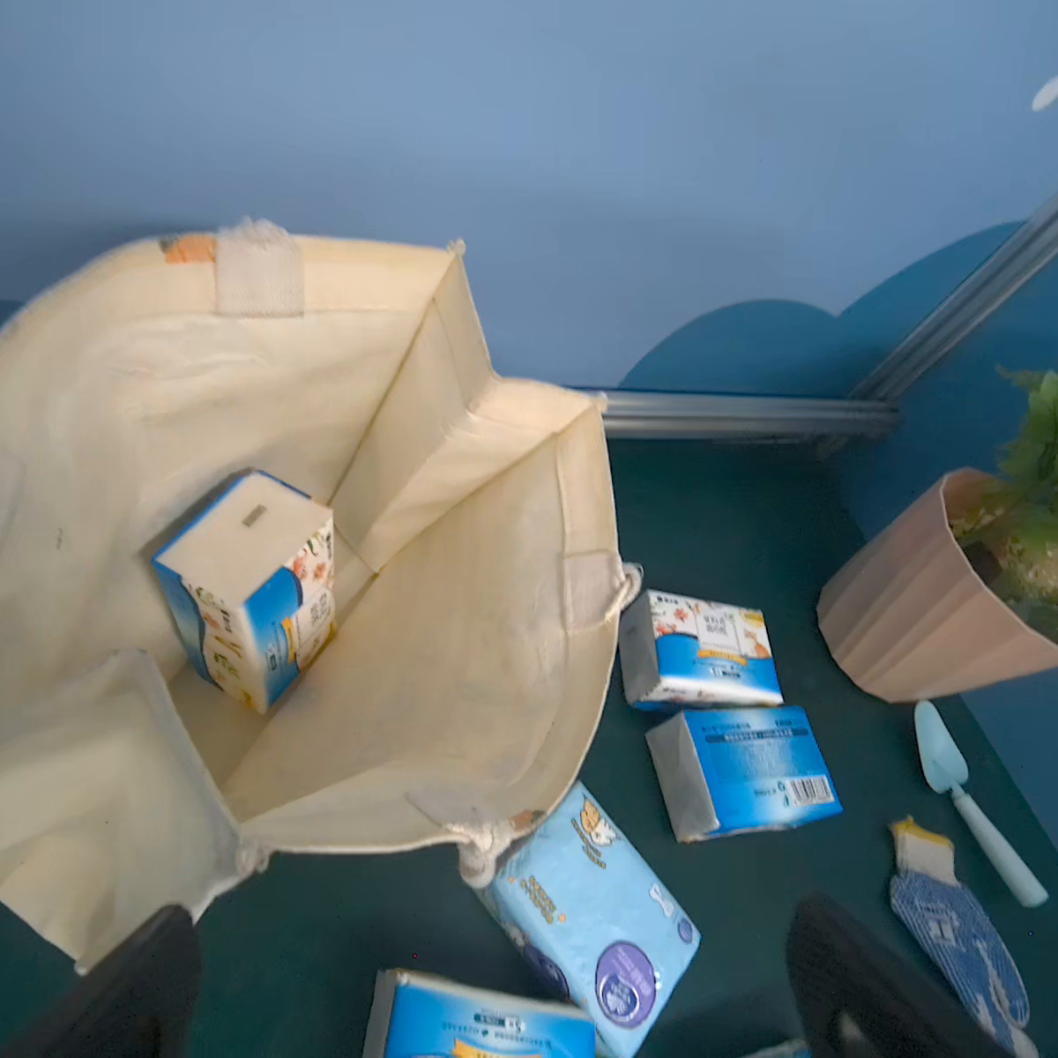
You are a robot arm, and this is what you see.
how long is the barcode pack at <741, 765> actually, not in the image

End to end, the barcode pack at <741, 765> spans about 142 millimeters.

Which one is farther, camera-wise: the barcode pack at <741, 765> or the canvas bag?

In this photo, of the barcode pack at <741, 765> and the canvas bag, the more distant one is the barcode pack.

